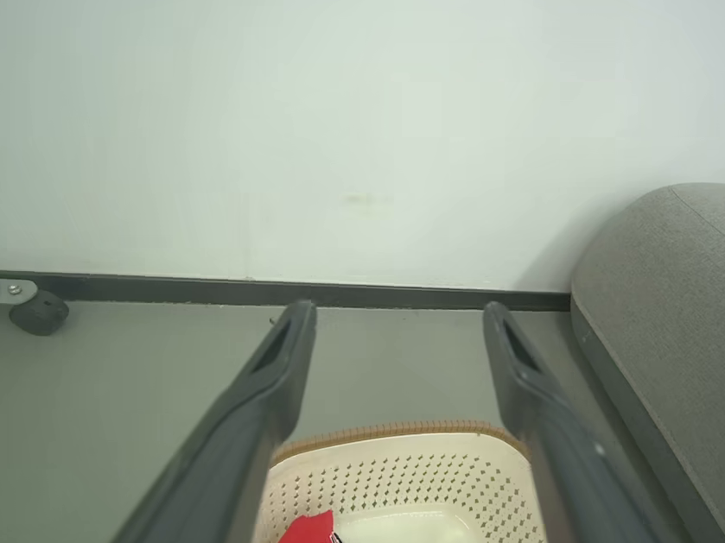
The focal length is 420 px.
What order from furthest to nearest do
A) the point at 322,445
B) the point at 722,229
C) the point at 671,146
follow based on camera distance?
the point at 671,146 → the point at 722,229 → the point at 322,445

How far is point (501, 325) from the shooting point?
0.108 meters

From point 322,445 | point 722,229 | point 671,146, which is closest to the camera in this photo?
point 322,445

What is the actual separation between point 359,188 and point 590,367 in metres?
0.481

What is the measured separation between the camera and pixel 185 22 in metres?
0.427

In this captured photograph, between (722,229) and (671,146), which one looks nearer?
(722,229)

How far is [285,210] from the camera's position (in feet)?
1.873

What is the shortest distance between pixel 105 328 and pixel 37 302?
8.4 centimetres

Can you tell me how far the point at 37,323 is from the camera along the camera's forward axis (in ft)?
1.816

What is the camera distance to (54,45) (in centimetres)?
42.7

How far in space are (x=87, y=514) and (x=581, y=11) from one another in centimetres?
73.7

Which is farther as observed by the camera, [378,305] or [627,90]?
[378,305]

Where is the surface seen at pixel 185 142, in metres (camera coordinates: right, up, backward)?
(-0.201, 0.146, -0.502)

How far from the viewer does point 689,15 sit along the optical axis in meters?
0.446

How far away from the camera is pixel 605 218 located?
62.6 cm

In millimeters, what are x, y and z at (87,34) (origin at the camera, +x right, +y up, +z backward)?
(-263, 228, -425)

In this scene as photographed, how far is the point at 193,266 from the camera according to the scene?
617mm

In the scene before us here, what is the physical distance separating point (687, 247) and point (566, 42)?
27.6 cm

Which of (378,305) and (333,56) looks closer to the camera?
(333,56)

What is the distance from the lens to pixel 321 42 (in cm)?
44.8

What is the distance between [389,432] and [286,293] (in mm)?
327

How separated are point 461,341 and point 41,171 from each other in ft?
1.982

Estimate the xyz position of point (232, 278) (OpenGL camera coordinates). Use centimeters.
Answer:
(-19.0, -1.2, -63.8)
